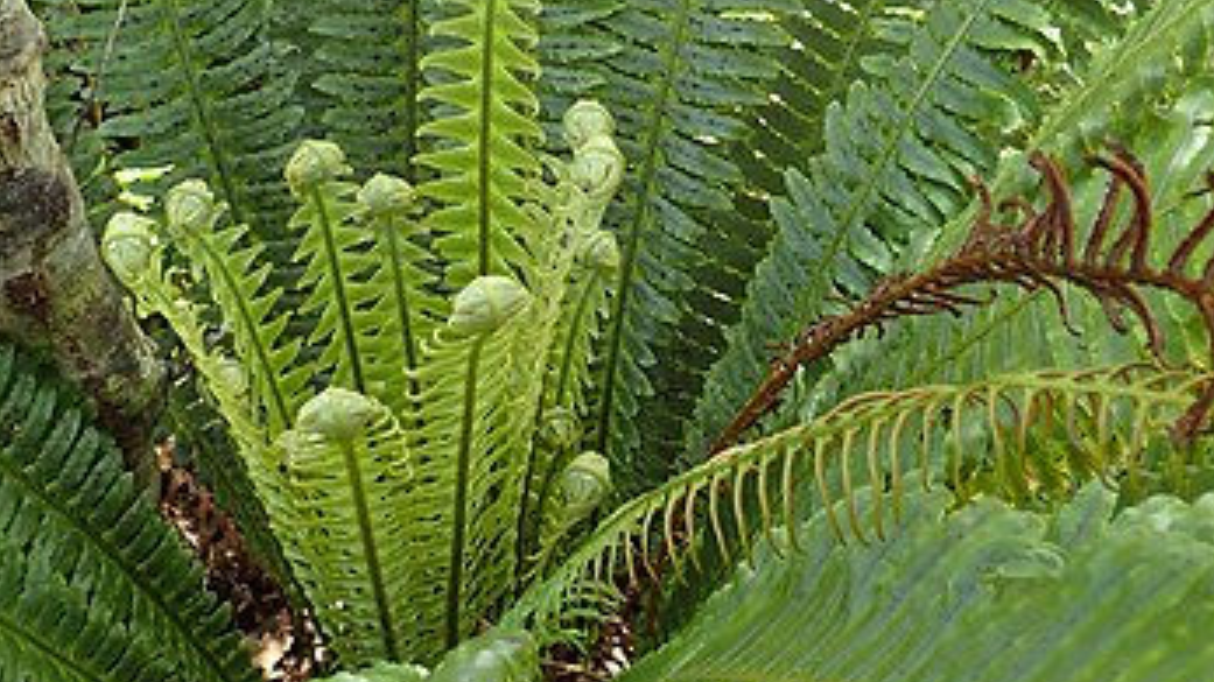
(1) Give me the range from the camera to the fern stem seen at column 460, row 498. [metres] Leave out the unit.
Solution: 1.48
